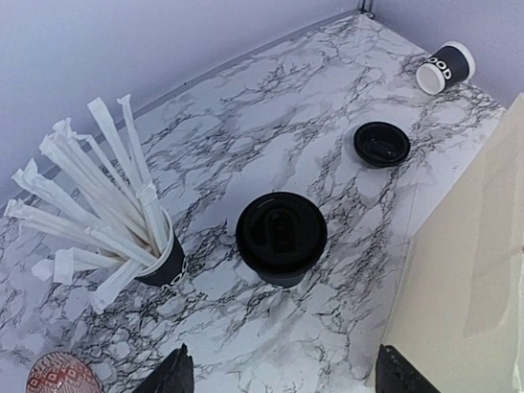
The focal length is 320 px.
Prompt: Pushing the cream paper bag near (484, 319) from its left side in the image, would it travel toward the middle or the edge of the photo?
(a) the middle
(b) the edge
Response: b

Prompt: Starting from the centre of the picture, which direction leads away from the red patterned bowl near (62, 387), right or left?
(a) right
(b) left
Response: a

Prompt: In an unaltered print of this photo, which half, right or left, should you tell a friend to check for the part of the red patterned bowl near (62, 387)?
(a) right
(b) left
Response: b

